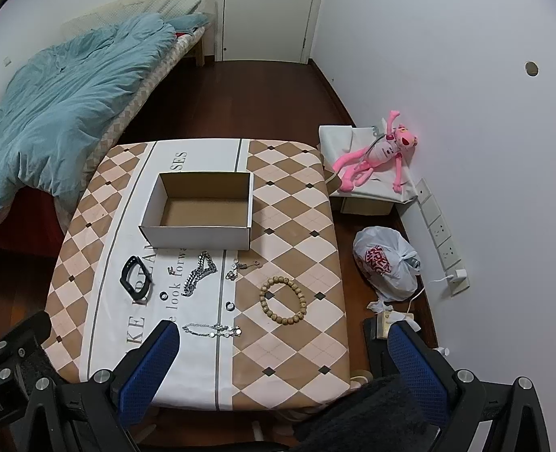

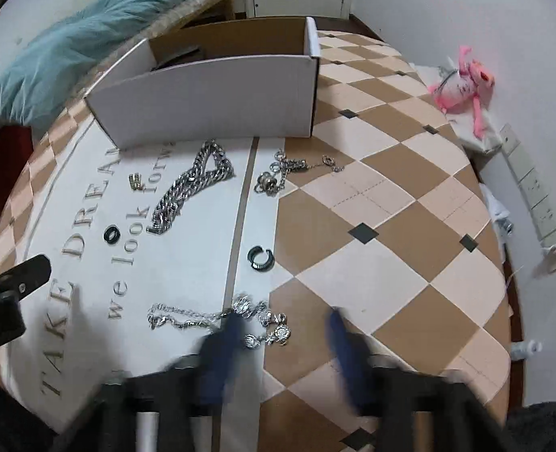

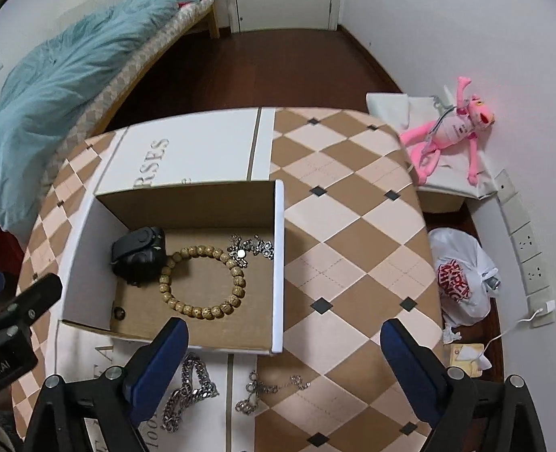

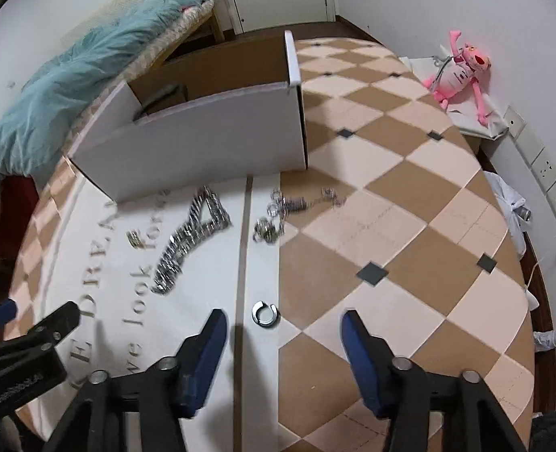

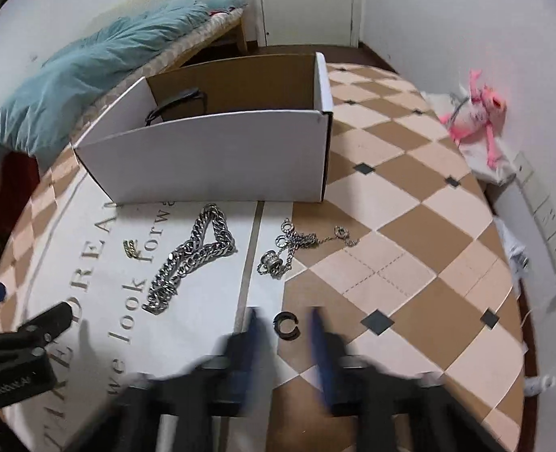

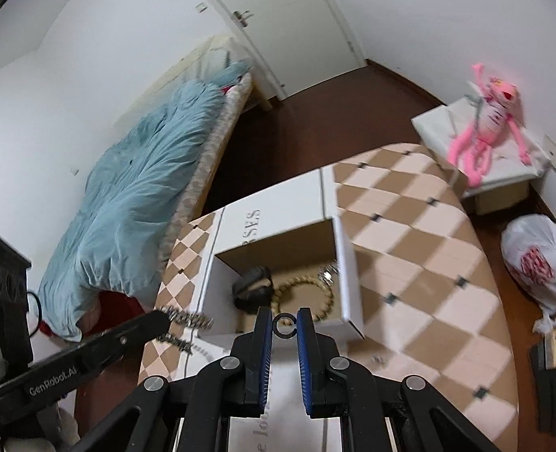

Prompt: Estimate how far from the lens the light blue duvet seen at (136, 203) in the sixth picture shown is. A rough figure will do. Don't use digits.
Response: fifty-eight centimetres

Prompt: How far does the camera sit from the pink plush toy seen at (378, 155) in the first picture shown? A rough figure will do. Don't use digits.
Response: ninety-three centimetres

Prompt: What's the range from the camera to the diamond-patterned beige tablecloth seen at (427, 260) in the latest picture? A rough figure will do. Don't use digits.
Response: twenty-five centimetres

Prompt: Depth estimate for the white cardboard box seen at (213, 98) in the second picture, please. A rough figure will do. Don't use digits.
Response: sixteen centimetres

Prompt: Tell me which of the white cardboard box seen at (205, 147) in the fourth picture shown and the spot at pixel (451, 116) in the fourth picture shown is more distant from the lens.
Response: the spot at pixel (451, 116) in the fourth picture shown

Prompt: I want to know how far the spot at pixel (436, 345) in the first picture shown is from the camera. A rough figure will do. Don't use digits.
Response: seventy centimetres

